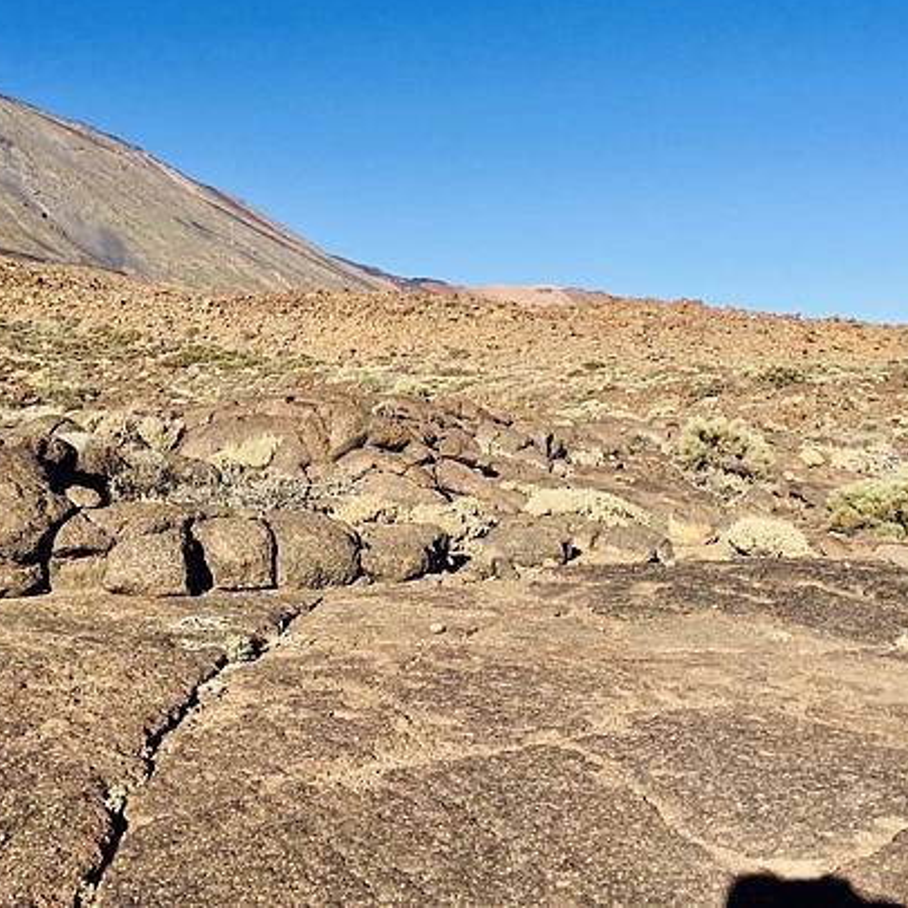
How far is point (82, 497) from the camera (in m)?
8.430
